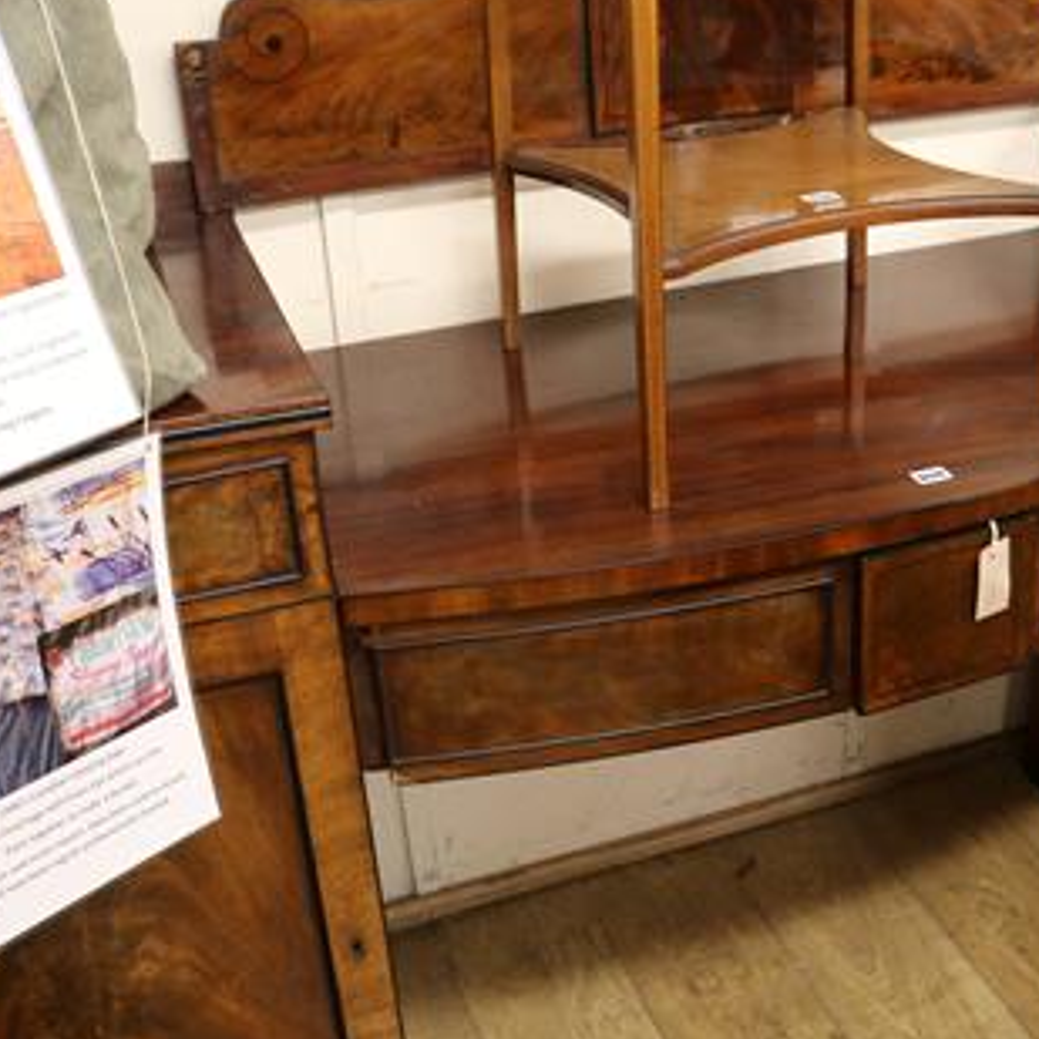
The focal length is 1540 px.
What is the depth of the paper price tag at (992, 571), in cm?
128.4
